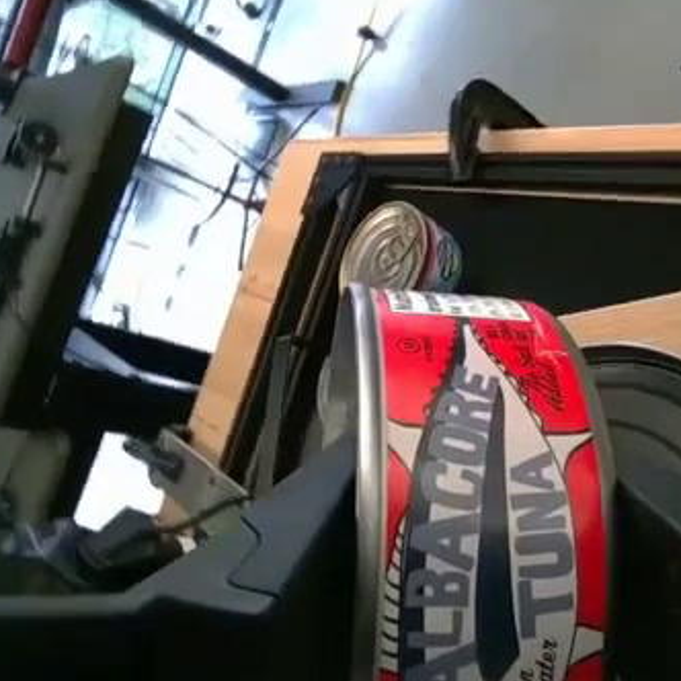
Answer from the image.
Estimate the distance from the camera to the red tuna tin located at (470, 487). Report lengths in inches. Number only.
3
